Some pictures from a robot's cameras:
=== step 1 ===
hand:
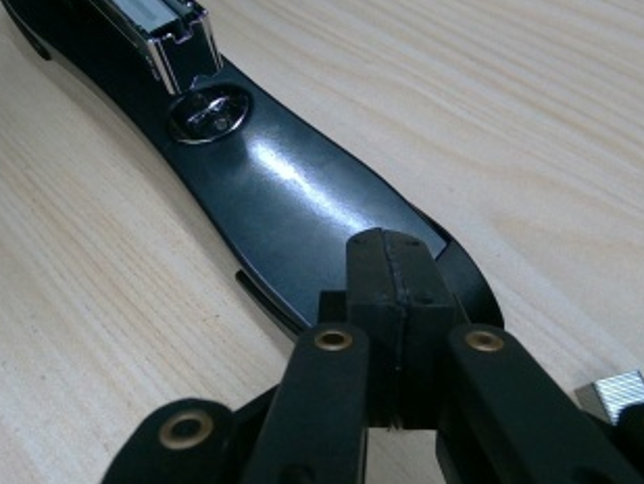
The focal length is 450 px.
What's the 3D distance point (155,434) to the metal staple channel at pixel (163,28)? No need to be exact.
Close to 0.10 meters.

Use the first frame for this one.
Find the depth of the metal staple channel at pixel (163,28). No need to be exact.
0.12 meters.

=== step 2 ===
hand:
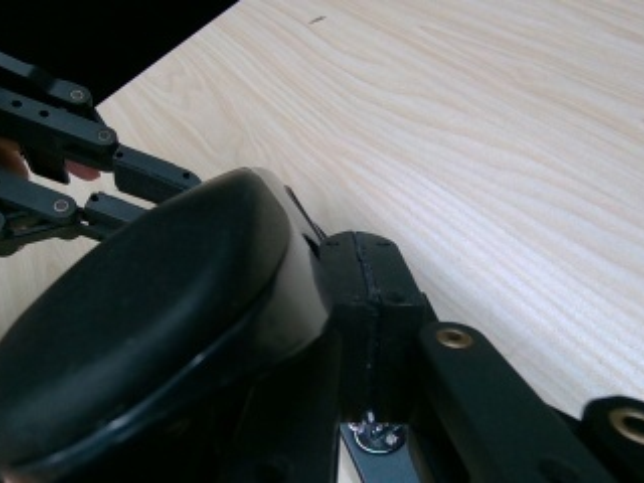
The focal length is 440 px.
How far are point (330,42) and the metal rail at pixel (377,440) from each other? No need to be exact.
I get 0.32 meters.

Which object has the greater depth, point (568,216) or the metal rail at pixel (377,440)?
point (568,216)

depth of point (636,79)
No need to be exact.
Somewhere near 0.27 meters.

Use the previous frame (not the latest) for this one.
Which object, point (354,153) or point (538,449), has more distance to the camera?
That would be point (354,153).

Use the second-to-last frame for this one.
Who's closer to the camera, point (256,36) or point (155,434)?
Point (155,434) sits closer.

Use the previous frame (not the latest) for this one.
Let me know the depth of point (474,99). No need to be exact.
I'd estimate 0.16 meters.

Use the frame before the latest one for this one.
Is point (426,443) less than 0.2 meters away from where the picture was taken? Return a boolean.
True

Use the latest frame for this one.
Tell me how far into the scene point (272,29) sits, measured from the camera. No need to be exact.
The depth is 0.41 meters.

